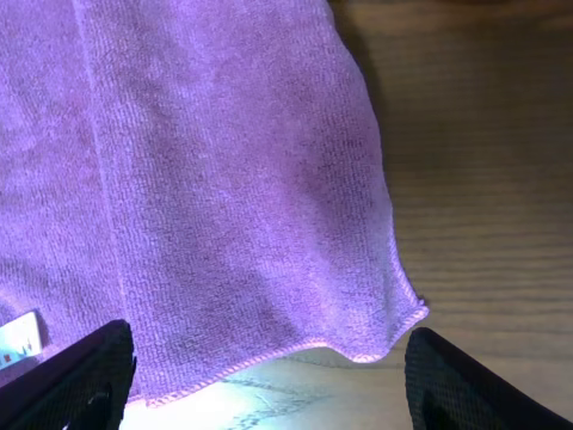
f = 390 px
how far away is the surface at (127,174) from the camera in this shot
Reply in plain English.
17.5 cm.

how far away is the surface at (499,300) from the camera in this shot
Reply in plain English.
19.3 cm.

how far away is the surface at (401,395) from the camera in this shot
Reply in plain English.
19.4 cm.

how far away is the surface at (73,233) from the camera in this shot
Reply in plain English.
20.0 cm.

